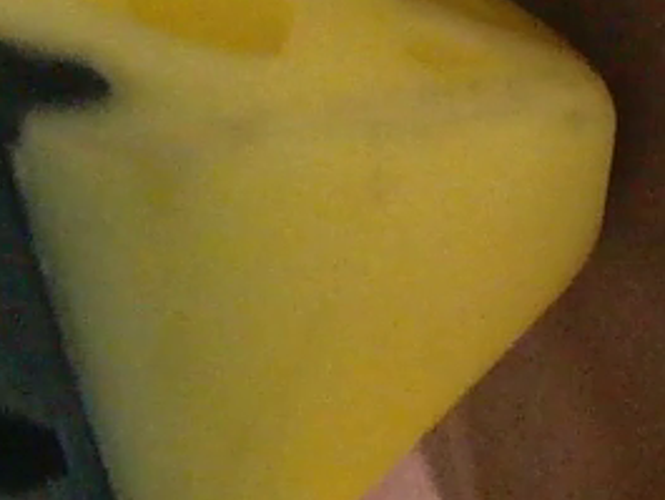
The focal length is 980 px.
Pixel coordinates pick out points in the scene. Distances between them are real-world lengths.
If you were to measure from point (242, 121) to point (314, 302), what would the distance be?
10 mm

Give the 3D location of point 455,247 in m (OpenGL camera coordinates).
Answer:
(0.007, 0.000, -0.056)

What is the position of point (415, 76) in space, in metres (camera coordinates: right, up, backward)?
(0.004, 0.009, -0.052)

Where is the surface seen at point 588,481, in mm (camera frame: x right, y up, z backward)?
(21, -19, -79)

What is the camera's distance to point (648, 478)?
7.4 centimetres

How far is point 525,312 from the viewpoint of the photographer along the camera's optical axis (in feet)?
0.217

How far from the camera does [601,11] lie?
67 millimetres

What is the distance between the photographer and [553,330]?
7.7 cm

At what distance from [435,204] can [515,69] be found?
0.44 inches

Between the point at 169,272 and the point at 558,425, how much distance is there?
46 millimetres

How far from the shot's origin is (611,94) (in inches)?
2.67

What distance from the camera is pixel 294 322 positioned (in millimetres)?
49

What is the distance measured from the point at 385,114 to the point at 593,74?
2.3 cm

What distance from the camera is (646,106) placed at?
66 mm

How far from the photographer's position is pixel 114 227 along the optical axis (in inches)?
1.67

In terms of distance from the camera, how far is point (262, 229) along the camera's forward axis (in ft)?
0.148
